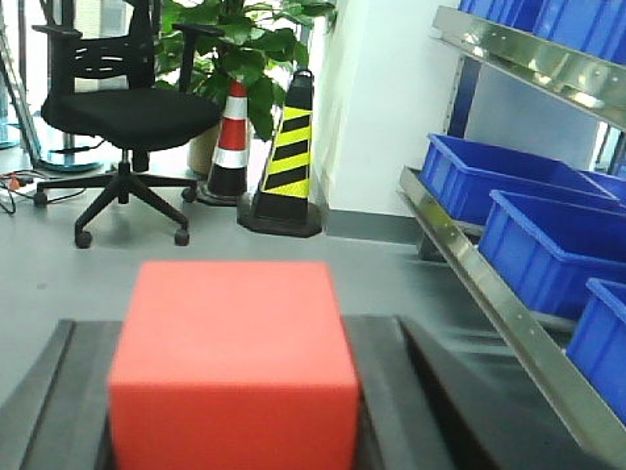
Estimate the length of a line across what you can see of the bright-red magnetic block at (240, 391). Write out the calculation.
True size: about 3.1 cm
Endpoints: (109, 391), (358, 391)
Size in pixels = 358 - 109 = 249 px
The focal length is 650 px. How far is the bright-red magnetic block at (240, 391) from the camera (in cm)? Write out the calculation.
Depth = focal length * true size / size in pixels = 650 * 3.1 / 249 = 8.1 cm
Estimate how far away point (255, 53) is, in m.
2.536
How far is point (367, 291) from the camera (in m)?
2.122
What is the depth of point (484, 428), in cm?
7.4
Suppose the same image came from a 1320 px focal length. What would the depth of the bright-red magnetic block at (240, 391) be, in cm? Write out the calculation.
Depth = focal length * true size / size in pixels = 1320 * 3.1 / 249 = 16.4 cm
